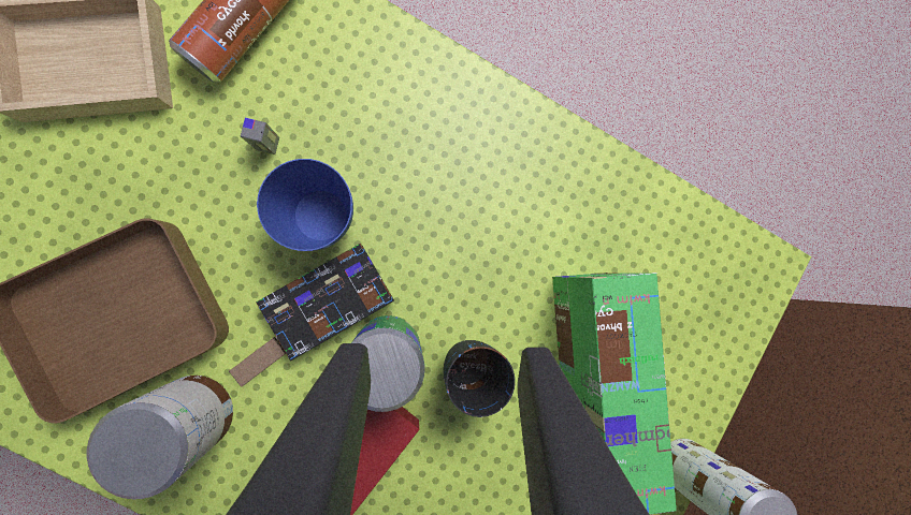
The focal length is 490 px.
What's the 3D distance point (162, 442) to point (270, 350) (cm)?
12.7

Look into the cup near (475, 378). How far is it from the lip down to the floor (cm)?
9.0

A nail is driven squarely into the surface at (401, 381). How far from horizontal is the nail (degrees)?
90

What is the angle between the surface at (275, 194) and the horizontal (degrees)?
82

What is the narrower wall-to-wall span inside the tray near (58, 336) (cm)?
13.3

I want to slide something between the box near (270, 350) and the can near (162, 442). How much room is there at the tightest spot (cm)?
1.4

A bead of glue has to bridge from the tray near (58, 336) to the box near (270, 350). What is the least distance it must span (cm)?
2.6

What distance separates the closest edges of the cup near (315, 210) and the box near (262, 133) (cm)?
3.9

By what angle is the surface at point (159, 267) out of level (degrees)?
0

